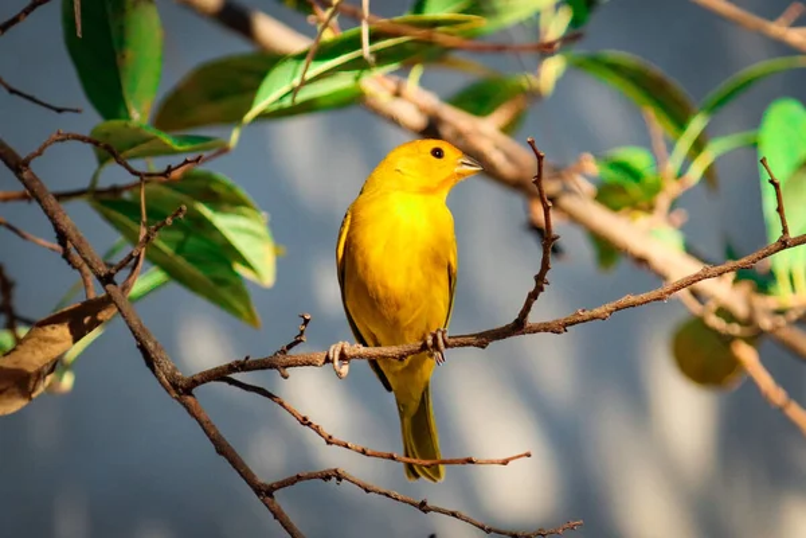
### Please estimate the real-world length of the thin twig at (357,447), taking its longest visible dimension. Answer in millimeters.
109 mm.

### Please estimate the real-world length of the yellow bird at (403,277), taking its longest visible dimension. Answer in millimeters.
138 mm.

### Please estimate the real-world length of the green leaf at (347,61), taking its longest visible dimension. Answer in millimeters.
98 mm.

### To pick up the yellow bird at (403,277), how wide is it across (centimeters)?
4.8 cm.

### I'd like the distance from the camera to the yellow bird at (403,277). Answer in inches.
24.4 in.

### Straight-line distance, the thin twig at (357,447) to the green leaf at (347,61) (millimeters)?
153 mm.

